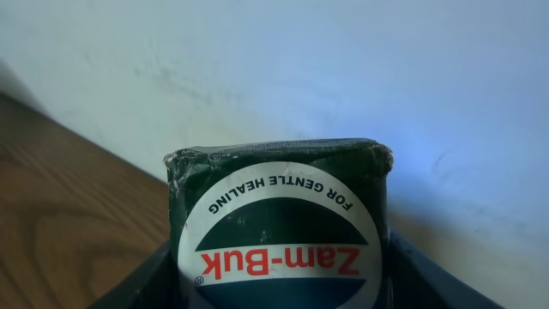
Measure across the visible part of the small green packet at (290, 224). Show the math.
Real size ≈ 5.8 cm
Opposite edges: (170, 224), (386, 224)
Apparent size = 386 - 170 = 216 px
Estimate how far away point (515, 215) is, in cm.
15.6
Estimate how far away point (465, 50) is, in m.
0.127
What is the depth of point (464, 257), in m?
0.188
